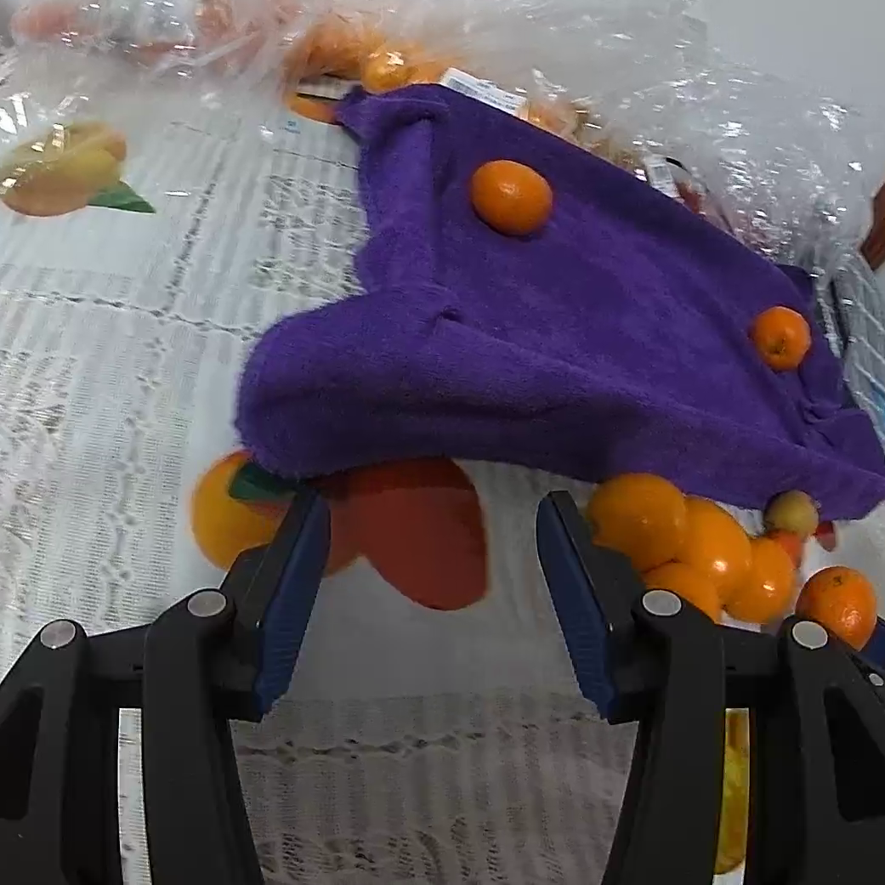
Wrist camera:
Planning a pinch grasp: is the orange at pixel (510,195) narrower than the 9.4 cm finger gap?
yes
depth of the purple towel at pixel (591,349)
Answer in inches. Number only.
8.7
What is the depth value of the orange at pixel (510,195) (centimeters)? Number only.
23.4
